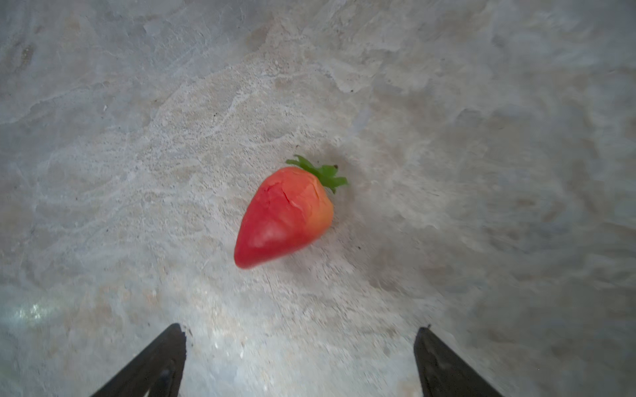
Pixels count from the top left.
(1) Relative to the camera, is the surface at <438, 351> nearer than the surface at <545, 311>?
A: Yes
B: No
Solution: A
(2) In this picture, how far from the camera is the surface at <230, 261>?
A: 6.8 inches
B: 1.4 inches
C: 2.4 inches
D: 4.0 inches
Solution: A
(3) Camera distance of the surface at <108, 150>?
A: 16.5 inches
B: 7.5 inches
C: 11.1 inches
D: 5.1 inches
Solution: B
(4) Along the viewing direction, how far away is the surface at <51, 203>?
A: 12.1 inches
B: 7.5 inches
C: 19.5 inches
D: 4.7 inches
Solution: B
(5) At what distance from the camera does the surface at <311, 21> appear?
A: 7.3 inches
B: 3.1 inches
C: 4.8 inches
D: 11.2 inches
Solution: A
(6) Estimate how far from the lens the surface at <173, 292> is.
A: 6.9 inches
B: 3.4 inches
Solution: A
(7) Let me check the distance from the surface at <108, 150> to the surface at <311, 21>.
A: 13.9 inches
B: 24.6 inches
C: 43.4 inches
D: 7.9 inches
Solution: D
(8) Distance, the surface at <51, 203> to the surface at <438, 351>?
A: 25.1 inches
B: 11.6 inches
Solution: B
